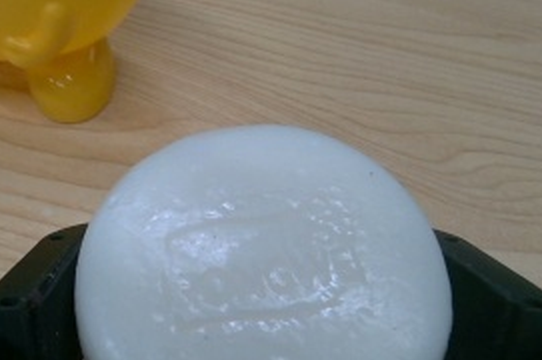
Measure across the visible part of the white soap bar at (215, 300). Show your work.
True size ≈ 6.2 cm
Edges: (77, 300), (449, 300)
Size in pixels = 449 - 77 = 372 px
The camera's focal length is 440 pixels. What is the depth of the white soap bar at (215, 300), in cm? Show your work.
Depth = focal length × true size / size in pixels = 440 × 6.2 / 372 = 7.3 cm
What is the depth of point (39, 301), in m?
0.068
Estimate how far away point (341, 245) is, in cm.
7.2
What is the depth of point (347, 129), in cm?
15.7
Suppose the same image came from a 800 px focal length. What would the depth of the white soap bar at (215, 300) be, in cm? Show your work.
Depth = focal length × true size / size in pixels = 800 × 6.2 / 372 = 13.3 cm
